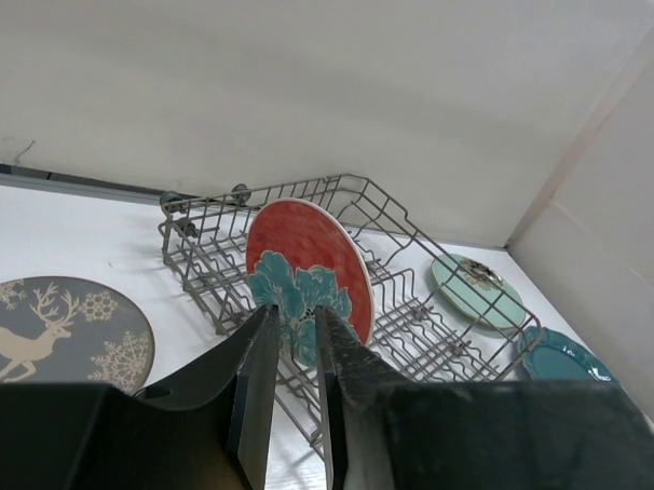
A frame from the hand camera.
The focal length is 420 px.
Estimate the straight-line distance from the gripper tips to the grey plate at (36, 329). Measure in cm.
Approximately 43 cm
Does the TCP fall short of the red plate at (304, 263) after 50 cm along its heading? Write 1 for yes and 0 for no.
0
